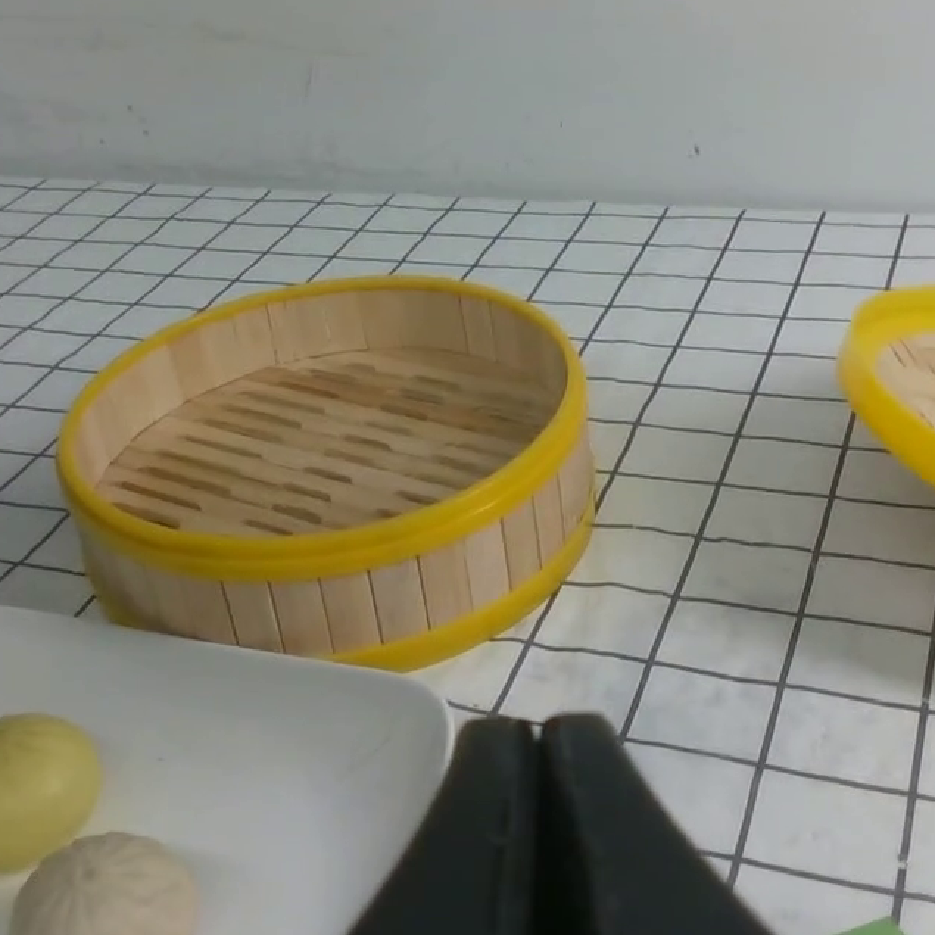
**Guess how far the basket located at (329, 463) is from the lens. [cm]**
Maybe 57.0 centimetres.

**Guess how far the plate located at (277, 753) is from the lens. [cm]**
Maybe 45.8 centimetres.

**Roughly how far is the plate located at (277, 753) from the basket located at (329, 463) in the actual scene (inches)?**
Close to 5.9 inches.

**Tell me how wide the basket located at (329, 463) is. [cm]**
I'd estimate 20.8 centimetres.

